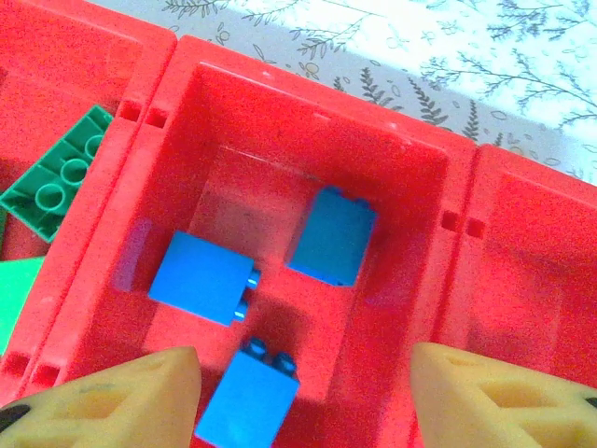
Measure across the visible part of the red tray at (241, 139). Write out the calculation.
Actual span ≈ 11.9 cm
Edges: (106, 205), (433, 326)
Span in the image = √((433 − 106)² + (326 − 205)²) = 349 px
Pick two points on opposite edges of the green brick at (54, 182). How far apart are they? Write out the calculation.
Actual span ≈ 6.4 cm
Edges: (24, 221), (109, 113)
Span in the image = √((109 − 24)² + (221 − 113)²) = 137 px
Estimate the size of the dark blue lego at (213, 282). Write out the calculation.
Actual span ≈ 3.8 cm
Edges: (162, 263), (242, 294)
Span in the image = √((242 − 162)² + (294 − 263)²) = 86 px
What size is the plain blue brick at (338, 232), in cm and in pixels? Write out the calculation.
Actual span ≈ 4.1 cm
Edges: (319, 279), (351, 201)
Span in the image = √((351 − 319)² + (279 − 201)²) = 84 px
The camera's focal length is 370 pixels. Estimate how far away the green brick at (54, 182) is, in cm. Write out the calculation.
Depth = focal length × actual span ÷ span in the image = 370 × 6.4 ÷ 137 = 17.3 cm
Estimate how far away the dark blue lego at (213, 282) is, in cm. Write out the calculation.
Depth = focal length × actual span ÷ span in the image = 370 × 3.8 ÷ 86 = 16.3 cm
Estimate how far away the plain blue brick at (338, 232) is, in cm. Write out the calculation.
Depth = focal length × actual span ÷ span in the image = 370 × 4.1 ÷ 84 = 18.1 cm
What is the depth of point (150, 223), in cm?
13.9
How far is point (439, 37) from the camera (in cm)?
23.9
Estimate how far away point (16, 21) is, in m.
0.142
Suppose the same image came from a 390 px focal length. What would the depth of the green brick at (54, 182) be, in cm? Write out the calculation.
Depth = focal length × actual span ÷ span in the image = 390 × 6.4 ÷ 137 = 18.2 cm
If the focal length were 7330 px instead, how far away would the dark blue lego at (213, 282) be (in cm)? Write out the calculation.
Depth = focal length × actual span ÷ span in the image = 7330 × 3.8 ÷ 86 = 323.9 cm
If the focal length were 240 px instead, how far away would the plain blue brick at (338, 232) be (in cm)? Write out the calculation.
Depth = focal length × actual span ÷ span in the image = 240 × 4.1 ÷ 84 = 11.7 cm
